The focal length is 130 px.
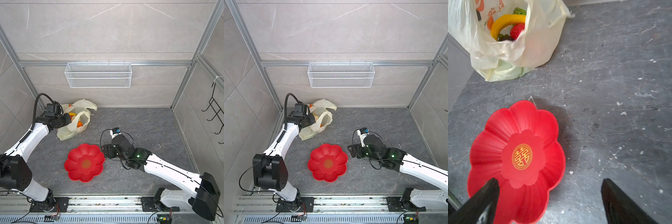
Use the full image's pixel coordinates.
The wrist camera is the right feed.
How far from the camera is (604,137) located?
0.935 feet

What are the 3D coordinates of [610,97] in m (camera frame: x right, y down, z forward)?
(0.121, -0.031, 0.312)

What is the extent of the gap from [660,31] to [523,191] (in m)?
0.499

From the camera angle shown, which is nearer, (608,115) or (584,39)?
(608,115)

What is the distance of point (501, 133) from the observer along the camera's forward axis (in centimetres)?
34.3

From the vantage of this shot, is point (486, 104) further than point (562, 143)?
Yes

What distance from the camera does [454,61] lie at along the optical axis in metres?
0.526

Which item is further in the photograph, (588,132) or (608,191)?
(588,132)

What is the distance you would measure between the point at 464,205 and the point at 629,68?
37.5 cm

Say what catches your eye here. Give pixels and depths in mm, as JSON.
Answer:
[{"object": "plastic bag", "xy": [534, 48], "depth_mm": 334}]

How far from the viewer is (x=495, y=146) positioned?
0.337 m

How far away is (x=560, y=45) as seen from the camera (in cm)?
42.5

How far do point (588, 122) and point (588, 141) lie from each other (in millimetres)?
43

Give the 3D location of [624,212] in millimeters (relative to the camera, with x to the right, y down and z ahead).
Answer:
(33, 49, 68)

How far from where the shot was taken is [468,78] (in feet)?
1.704

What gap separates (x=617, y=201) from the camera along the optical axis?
7.3cm

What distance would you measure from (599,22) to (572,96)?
10.02 inches

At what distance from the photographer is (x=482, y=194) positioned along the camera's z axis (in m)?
0.071
